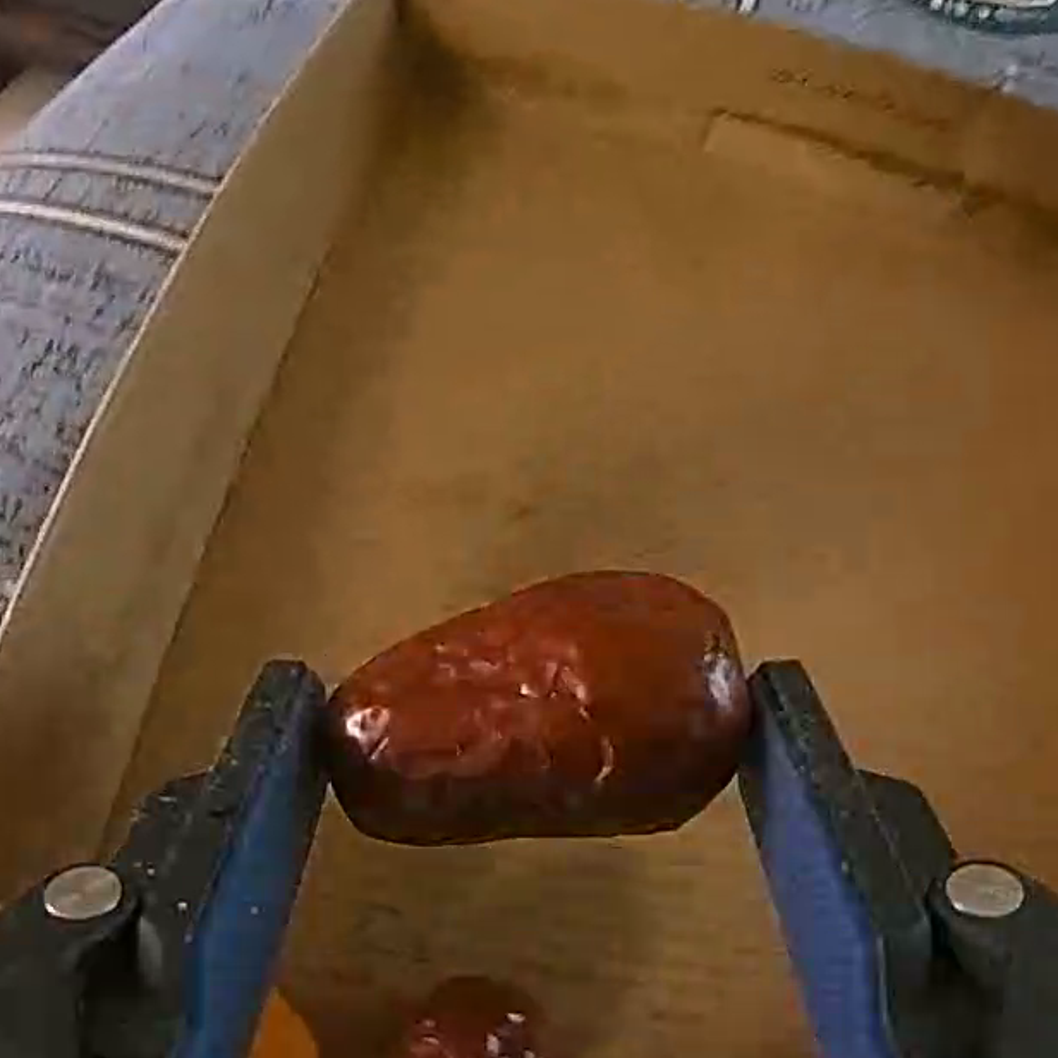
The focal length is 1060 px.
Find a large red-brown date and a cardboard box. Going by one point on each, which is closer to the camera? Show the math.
Large red-brown date: at (591, 699), depth ≈ 10.5 cm
Cardboard box: at (562, 273), depth ≈ 19.9 cm
Comparison: 10.5 < 19.9
Closer: large red-brown date
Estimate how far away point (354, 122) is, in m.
0.19
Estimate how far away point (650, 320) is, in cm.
19.5
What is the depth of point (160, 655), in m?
0.15
